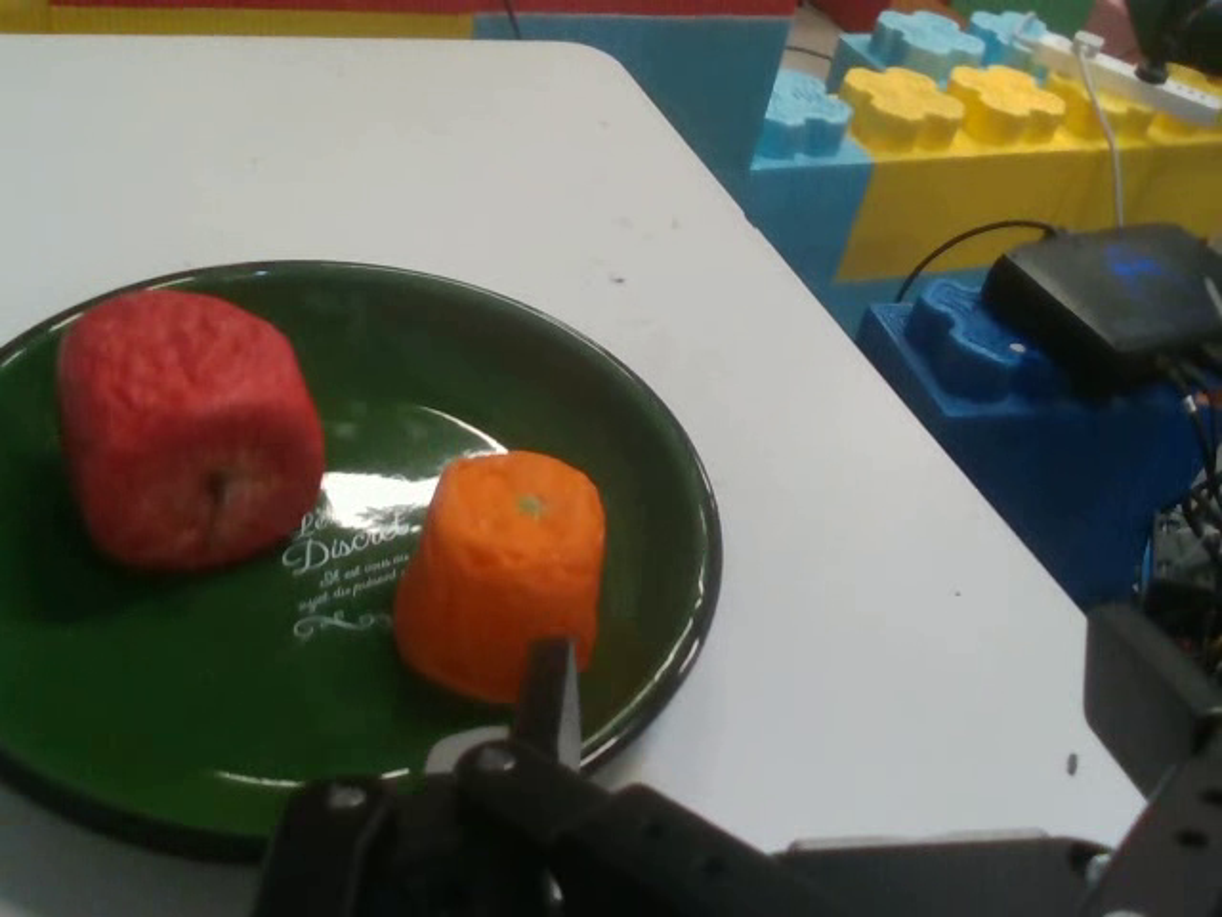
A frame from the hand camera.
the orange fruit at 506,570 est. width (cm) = 5.2
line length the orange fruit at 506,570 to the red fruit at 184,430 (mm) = 89
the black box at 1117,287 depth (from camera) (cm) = 93.9
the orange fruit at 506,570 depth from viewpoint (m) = 0.294
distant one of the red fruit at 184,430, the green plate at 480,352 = green plate
